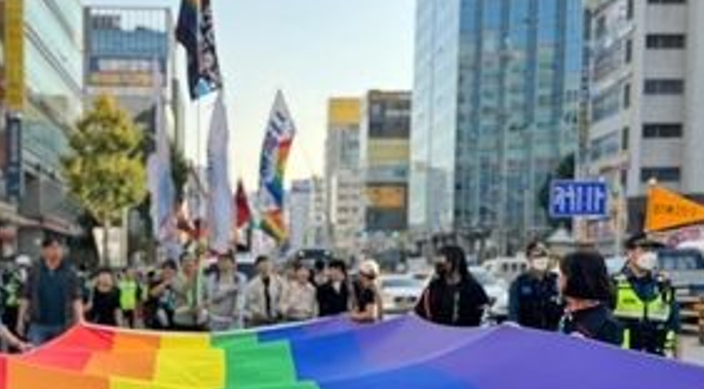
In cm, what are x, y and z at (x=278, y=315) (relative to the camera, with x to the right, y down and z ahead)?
(-99, 160, 1169)

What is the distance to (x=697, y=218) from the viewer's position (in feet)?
61.9

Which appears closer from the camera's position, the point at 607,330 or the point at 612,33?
the point at 607,330

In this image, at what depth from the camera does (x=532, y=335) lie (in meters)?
5.07

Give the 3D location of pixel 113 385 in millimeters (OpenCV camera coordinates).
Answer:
(-1326, 1063, 4812)

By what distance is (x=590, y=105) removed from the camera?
76.9 m

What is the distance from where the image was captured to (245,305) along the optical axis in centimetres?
1172

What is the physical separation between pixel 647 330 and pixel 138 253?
178 ft

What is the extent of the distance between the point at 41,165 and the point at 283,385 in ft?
180

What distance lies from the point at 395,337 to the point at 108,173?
4223 cm

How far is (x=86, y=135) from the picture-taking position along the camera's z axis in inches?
1849

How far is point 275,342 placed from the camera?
751 cm

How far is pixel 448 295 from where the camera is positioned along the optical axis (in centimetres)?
849

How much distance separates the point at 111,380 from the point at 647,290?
4.14m

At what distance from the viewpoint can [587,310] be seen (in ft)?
17.7

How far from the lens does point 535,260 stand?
9598 millimetres

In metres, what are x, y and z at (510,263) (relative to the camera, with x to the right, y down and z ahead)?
(6.88, 3.10, 41.18)

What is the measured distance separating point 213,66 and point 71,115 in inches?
2114

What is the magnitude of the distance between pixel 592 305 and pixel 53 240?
6204 millimetres
